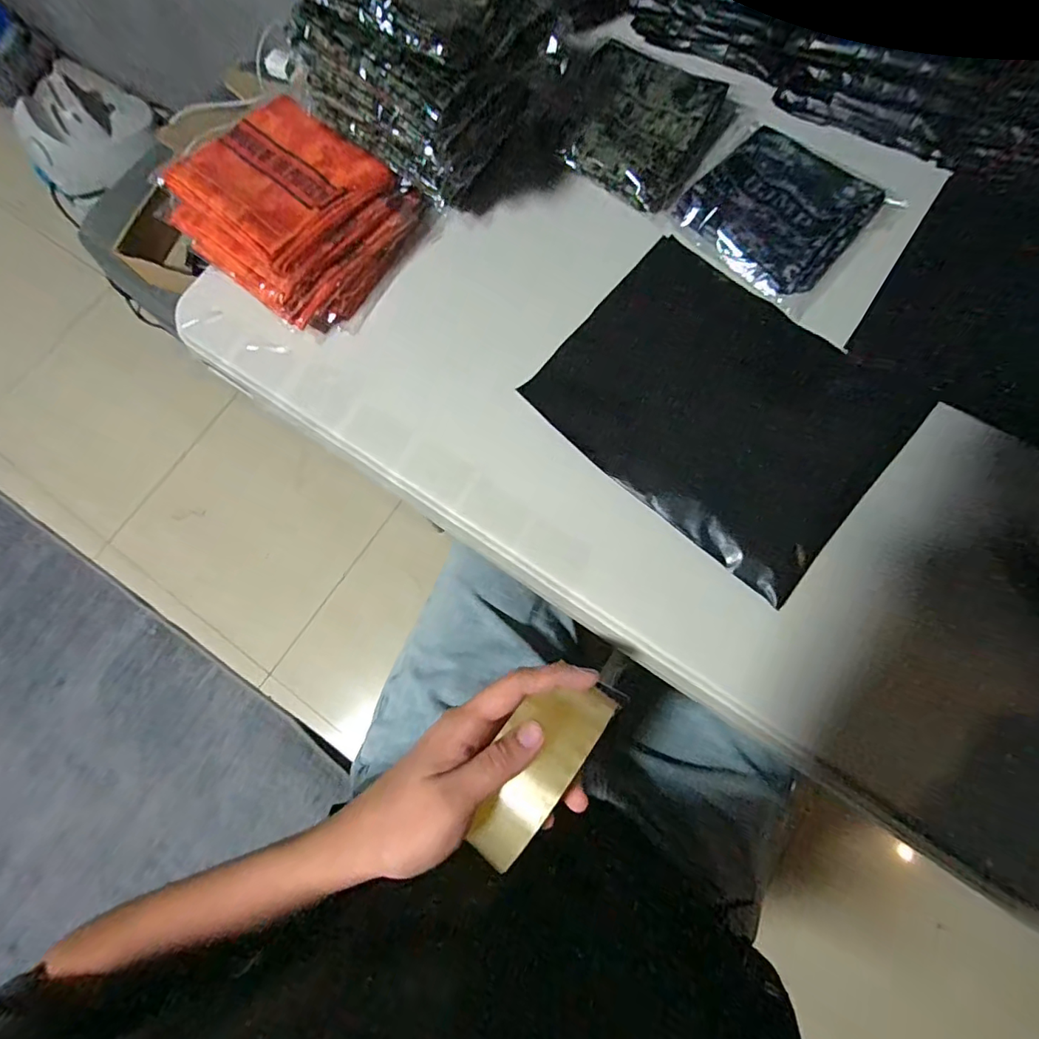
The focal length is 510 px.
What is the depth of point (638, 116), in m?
0.414
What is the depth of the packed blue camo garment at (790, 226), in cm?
41.5
